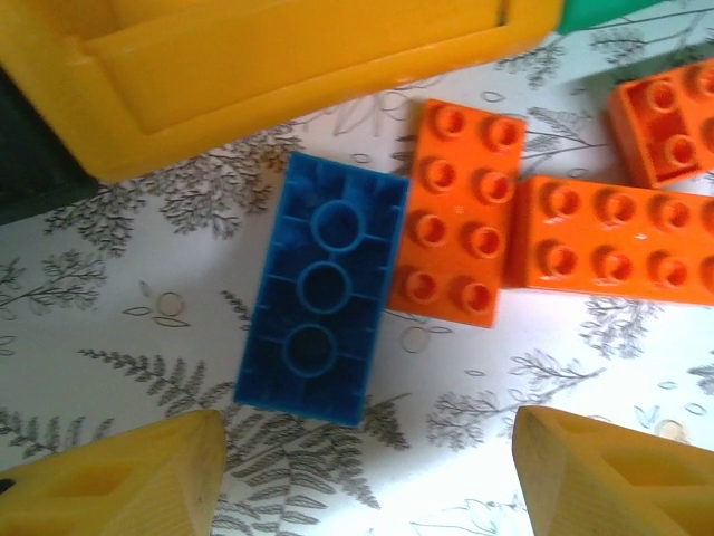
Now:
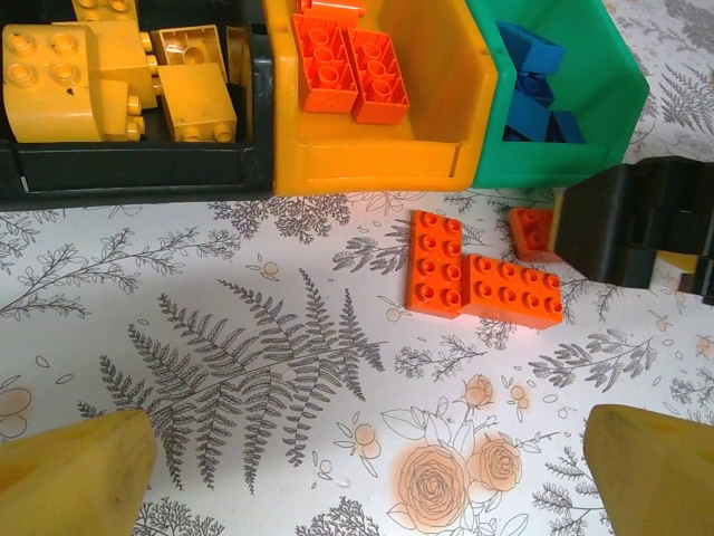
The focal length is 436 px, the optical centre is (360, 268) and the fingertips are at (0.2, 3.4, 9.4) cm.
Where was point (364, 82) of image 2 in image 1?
out of view
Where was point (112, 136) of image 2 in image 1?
out of view
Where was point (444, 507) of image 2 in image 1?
out of view
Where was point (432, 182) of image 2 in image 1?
[458, 50]
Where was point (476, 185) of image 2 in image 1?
[568, 27]
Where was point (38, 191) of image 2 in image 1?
out of view
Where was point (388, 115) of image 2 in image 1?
out of view
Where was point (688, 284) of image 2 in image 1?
out of view
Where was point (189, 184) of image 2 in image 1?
out of view
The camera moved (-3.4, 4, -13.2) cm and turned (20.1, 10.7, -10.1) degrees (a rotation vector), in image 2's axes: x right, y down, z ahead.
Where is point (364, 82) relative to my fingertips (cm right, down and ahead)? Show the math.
Same point in image 1: out of view, so can't triangulate
Estimated depth ≈ 28.3 cm
Right of the camera = (x - centre x) × depth / focal length = (364 - 360) × 28.3 / 436 = 0.3 cm
Down from the camera = (y - centre y) × depth / focal length = (82 - 268) × 28.3 / 436 = -12.1 cm
Offset = (right, down, depth) - fingertips = (0.3, -12.1, 28.3) - (0.2, 3.4, 9.4) = (0.1, -15.5, 18.9) cm
Between the fingers? no
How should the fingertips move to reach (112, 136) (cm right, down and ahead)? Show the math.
Same point in image 1: out of view, so can't triangulate
Estimated depth ≈ 20.4 cm
Right of the camera ≈ -11.8 cm
Down from the camera ≈ -6.2 cm
Offset = (right, down, depth) - fingertips = (-11.8, -6.2, 20.4) - (0.2, 3.4, 9.4) = (-12.0, -9.6, 11.0) cm
Between the fingers? no
